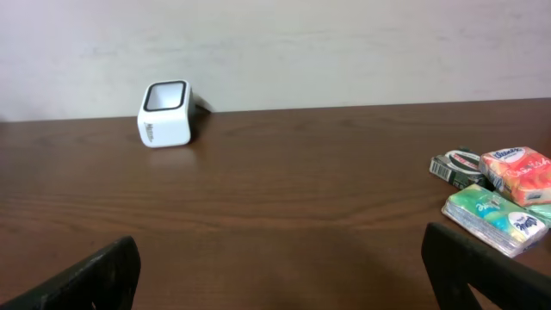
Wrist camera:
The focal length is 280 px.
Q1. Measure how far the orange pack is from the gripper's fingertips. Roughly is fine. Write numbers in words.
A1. Thirty-four centimetres

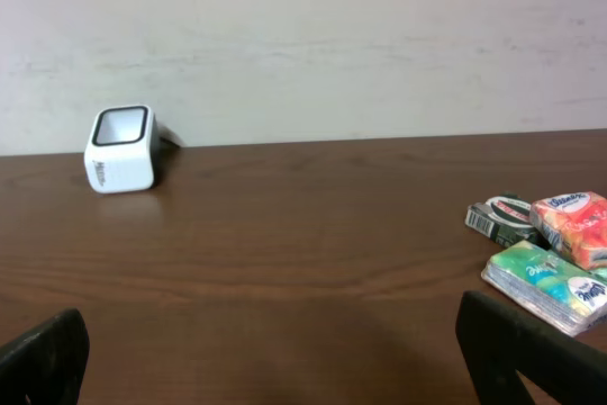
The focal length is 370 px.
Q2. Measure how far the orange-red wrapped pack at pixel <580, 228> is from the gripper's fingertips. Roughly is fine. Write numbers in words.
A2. Thirty-three centimetres

